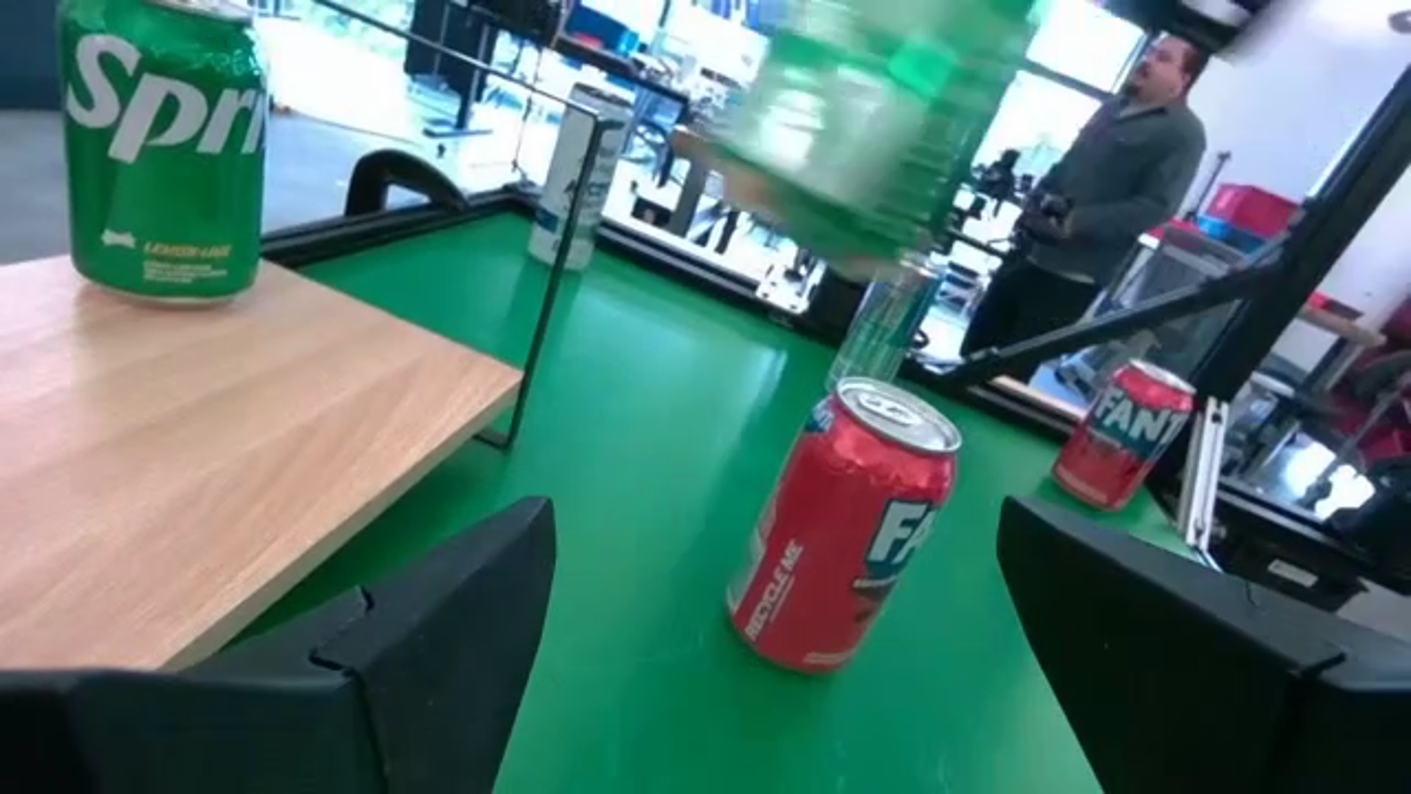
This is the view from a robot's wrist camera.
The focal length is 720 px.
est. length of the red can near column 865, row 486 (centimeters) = 13.2
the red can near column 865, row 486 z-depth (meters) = 0.279
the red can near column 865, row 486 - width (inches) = 2.4
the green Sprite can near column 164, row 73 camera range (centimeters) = 26.2
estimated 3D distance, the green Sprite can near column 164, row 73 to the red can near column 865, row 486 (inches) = 12.0
